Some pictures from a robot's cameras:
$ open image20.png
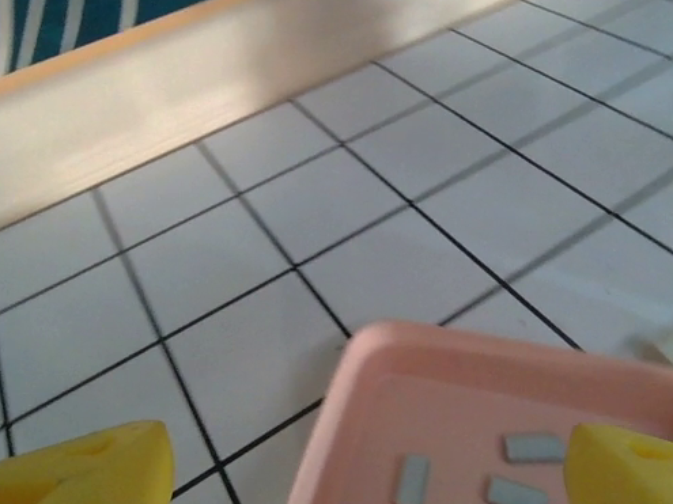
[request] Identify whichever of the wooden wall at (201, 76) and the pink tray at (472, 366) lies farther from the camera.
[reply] The wooden wall.
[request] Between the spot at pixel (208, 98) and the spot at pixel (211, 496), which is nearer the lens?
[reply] The spot at pixel (211, 496).
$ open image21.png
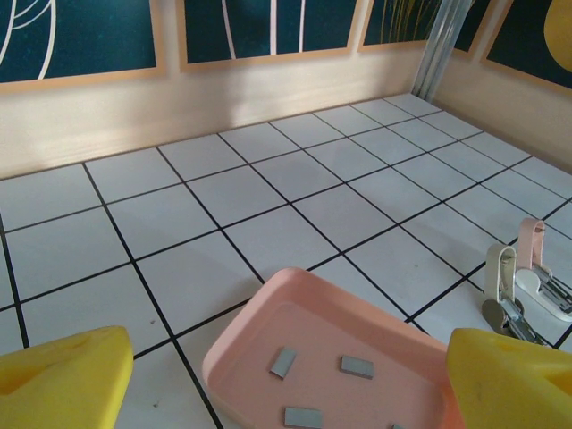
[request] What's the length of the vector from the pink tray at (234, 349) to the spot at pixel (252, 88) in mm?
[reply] Roughly 420 millimetres.
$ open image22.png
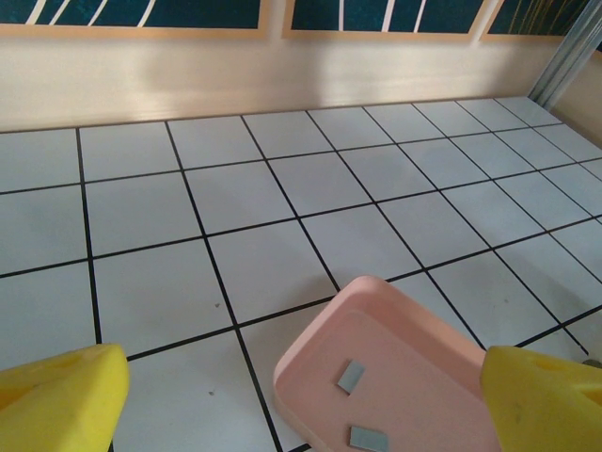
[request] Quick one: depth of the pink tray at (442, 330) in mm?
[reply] Roughly 292 millimetres.
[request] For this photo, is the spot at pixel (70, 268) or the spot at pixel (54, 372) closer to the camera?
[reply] The spot at pixel (54, 372).
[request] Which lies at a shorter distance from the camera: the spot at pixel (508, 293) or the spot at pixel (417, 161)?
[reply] The spot at pixel (508, 293).
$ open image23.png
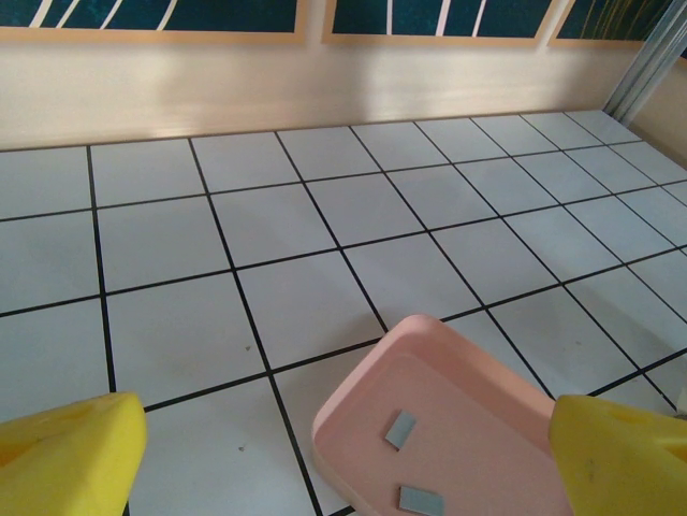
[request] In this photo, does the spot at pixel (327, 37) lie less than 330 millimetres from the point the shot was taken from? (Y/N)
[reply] N.
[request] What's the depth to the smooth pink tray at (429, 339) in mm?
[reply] Roughly 314 millimetres.
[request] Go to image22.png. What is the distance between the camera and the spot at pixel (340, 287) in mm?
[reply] Roughly 348 millimetres.
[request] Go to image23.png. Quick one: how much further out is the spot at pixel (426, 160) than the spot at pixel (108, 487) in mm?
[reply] Roughly 445 millimetres.
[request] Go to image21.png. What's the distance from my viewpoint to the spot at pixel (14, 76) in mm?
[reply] Roughly 378 millimetres.
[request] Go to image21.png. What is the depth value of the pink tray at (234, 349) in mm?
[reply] Roughly 292 millimetres.
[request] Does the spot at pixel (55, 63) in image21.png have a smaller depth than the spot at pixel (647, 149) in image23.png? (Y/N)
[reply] Y.
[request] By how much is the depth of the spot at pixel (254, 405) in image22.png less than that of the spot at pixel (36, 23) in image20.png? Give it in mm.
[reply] 132 millimetres.
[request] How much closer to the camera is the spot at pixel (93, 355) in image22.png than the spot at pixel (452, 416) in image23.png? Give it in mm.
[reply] 220 millimetres.
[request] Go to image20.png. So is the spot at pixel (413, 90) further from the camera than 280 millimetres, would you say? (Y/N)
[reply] Y.
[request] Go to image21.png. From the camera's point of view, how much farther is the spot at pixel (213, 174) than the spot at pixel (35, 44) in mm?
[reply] Roughly 113 millimetres.
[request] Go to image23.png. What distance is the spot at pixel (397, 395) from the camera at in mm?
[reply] Roughly 306 millimetres.
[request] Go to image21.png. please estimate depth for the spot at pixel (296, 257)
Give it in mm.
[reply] Roughly 389 millimetres.
